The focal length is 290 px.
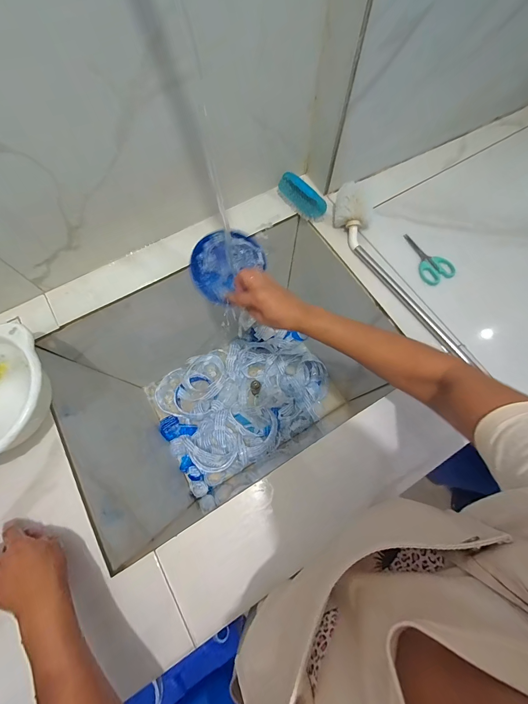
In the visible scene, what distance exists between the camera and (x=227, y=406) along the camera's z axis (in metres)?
0.870

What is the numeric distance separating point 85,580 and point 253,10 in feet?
2.649

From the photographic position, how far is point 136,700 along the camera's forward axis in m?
0.666

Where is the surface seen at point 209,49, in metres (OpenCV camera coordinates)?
(-0.076, -0.421, 0.404)

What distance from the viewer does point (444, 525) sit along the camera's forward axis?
0.242m

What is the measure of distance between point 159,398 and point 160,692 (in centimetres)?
70.9

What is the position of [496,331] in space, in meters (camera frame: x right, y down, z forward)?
(0.606, -0.053, 0.758)

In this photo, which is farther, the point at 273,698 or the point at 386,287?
the point at 386,287

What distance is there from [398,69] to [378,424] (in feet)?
1.932

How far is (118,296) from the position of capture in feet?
1.877

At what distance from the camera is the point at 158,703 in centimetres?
68.6

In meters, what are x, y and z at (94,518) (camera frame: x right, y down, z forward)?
(-0.255, 0.252, 0.439)

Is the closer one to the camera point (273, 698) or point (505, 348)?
point (273, 698)

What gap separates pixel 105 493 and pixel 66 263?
41.0cm

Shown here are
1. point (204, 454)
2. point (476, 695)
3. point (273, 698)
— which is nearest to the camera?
point (476, 695)

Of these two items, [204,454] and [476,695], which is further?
[204,454]

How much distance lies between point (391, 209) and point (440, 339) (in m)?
0.287

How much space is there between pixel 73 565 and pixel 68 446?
168 millimetres

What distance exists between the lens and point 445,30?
1.494 feet

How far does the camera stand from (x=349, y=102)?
0.464 meters

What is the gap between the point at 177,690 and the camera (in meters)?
0.726

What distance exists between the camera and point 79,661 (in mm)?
294

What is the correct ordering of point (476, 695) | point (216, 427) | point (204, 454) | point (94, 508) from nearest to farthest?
1. point (476, 695)
2. point (94, 508)
3. point (204, 454)
4. point (216, 427)
